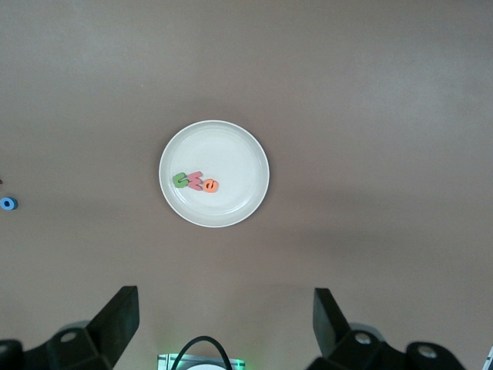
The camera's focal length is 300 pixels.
Right now, the beige plate located at column 224, row 147 is 405 millimetres from the gripper tips.
